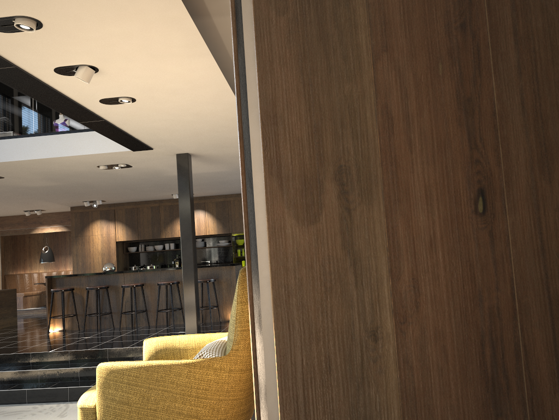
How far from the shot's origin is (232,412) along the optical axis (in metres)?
2.35

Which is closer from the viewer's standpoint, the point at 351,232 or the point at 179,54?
the point at 351,232

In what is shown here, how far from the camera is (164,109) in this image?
4950 millimetres

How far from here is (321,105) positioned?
1.26 metres

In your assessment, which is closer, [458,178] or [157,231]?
[458,178]

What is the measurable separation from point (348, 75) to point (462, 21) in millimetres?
324

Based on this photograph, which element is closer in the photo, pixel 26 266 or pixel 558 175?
pixel 558 175

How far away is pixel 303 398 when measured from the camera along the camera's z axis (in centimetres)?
121

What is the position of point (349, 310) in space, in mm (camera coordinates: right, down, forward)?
(177, 237, 1220)

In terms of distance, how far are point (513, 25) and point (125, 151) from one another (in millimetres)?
6093

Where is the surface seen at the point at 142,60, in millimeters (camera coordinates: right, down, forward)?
(-1053, -1196, 3712)

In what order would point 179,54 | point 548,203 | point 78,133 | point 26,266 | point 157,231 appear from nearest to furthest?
point 548,203
point 179,54
point 78,133
point 157,231
point 26,266

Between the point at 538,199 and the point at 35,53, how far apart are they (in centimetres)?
349

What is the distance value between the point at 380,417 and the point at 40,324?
429 inches

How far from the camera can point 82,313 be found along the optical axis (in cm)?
903

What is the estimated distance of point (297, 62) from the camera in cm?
128

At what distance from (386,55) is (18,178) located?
8.18 metres

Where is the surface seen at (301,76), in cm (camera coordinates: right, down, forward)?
(6, -37, 127)

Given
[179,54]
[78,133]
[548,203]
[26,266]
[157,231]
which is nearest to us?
[548,203]

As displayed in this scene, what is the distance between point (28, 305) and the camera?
1335 centimetres

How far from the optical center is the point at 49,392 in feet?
20.4

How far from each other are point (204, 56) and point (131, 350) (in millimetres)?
4548

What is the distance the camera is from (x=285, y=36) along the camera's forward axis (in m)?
1.28
